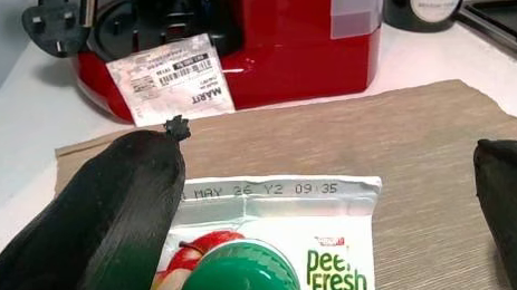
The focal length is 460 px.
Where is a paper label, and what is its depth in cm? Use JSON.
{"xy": [165, 81], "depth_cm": 33.0}
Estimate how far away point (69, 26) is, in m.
0.345
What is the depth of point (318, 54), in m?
0.361
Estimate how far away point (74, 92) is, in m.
0.391
